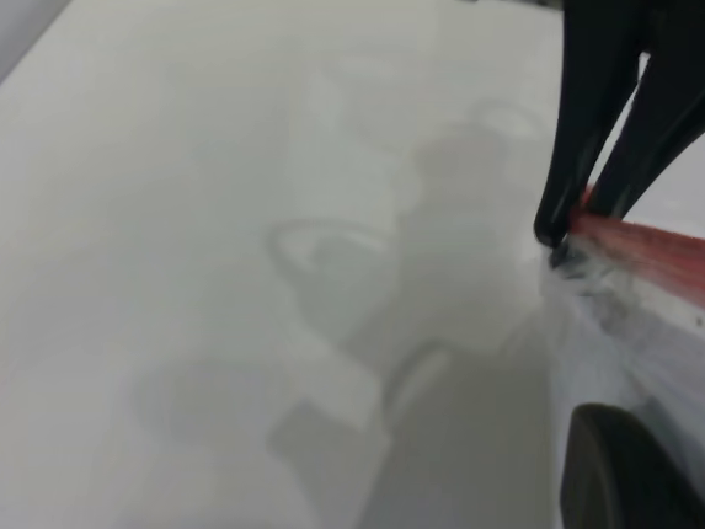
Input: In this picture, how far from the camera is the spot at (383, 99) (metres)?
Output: It's roughly 0.358m from the lens.
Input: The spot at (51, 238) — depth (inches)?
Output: Looks like 12.0in.
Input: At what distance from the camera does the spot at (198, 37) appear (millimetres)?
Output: I'd say 367mm.
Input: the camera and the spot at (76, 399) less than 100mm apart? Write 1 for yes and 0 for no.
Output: 0
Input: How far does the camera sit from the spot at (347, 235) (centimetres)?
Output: Approximately 32.0cm.
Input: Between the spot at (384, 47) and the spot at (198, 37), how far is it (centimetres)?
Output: It comes to 9.0cm.
